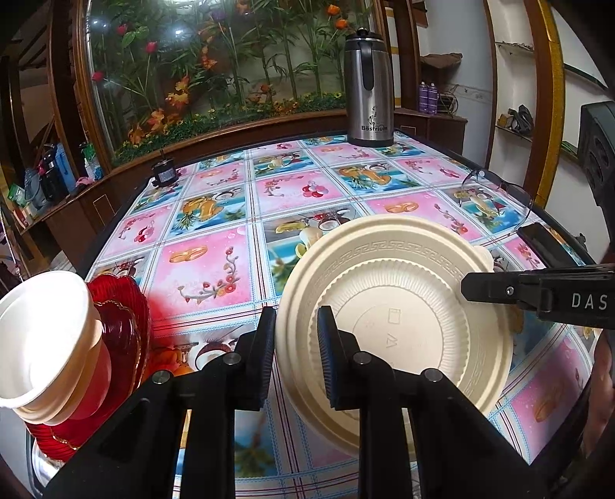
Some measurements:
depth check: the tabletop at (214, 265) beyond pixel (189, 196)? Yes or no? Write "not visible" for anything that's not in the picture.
No.

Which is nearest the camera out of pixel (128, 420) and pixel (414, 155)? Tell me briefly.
Looking at pixel (128, 420) and pixel (414, 155), the camera sits closer to pixel (128, 420).

